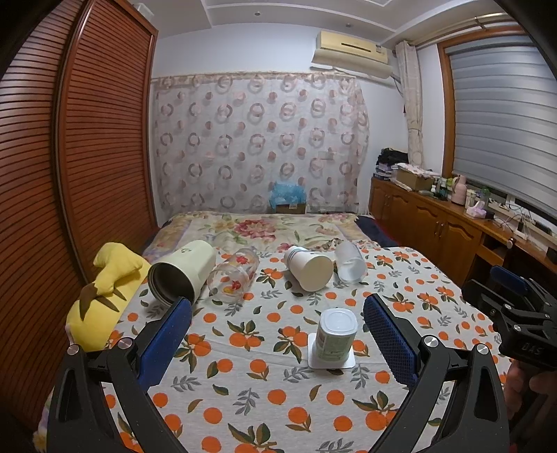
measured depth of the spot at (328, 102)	187.9 centimeters
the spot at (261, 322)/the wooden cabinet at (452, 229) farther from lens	The wooden cabinet at (452, 229)
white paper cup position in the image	(308, 266)
